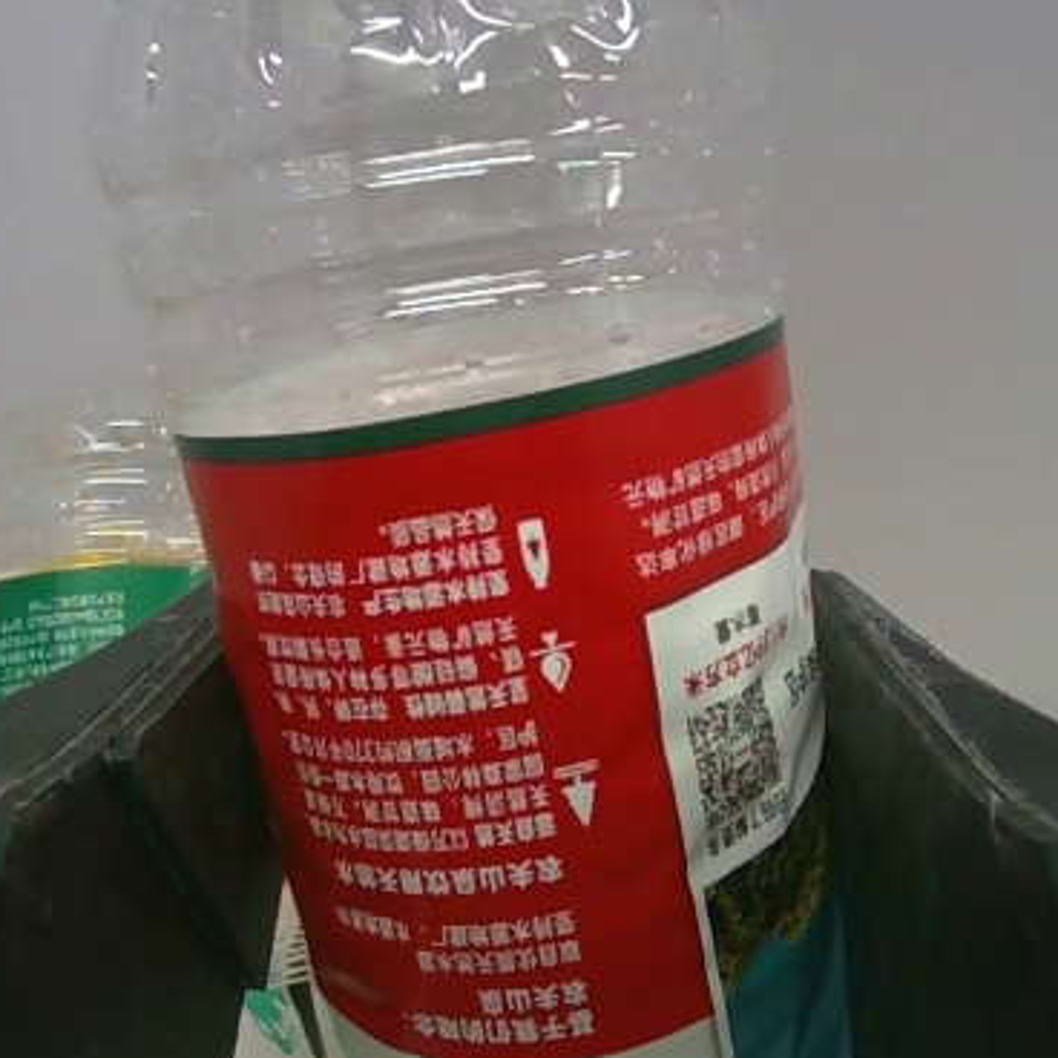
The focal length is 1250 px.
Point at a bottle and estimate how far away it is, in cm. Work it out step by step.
Position in the image: (432, 153)
Opposite edges: (213, 564), (799, 496)
Apparent size = sqrt((799 - 213)**2 + (564 - 496)**2) = 590 px
Physical size ~ 4.9 cm
Distance from the camera = focal length * physical size / apparent size = 1250 * 4.9 / 590 = 10.4 cm
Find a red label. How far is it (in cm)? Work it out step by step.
Position in the image: (449, 550)
Opposite edges: (484, 410), (609, 1054)
Apparent size = sqrt((609 - 484)**2 + (1054 - 410)**2) = 656 px
Physical size ~ 5.2 cm
Distance from the camera = focal length * physical size / apparent size = 1250 * 5.2 / 656 = 9.9 cm
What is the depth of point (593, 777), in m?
0.095
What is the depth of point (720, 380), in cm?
9.8
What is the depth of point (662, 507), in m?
0.095
